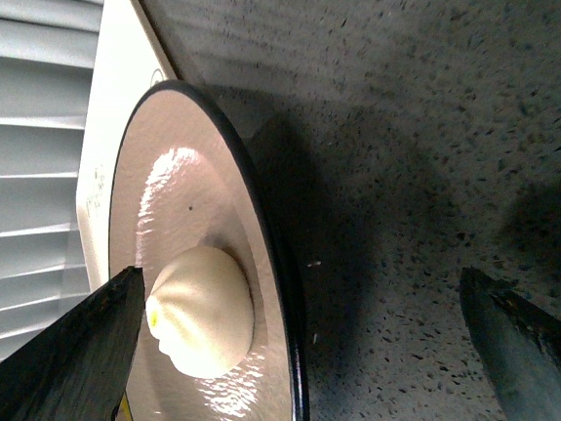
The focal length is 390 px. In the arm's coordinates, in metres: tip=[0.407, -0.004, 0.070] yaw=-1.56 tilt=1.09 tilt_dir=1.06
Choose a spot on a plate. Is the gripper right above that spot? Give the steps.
Plate: pixel (185, 191)
Where the gripper would land: (413, 257)
Error right in the picture ≈ -0.129 m
Error up in the picture ≈ 0.013 m
Picture right, in the arm's axes = (cos(yaw), sin(yaw)) = (cos(-1.56), sin(-1.56)) = (0.011, -1.000)
Picture up, in the arm's axes = (-sin(yaw), cos(yaw)) = (1.000, 0.011)
Move = error right × picture right + error up × picture up = -0.129 × (0.011, -1.000) + 0.013 × (1.000, 0.011) = (0.012, 0.129) m
Goal = tip + move = (0.407, -0.004) + (0.012, 0.129) = (0.419, 0.125) m
Length of the move = √(0.012² + 0.129²) = 0.130 m
Lined up (within 0.02 m)? 0.130 ≥ 0.02, so no
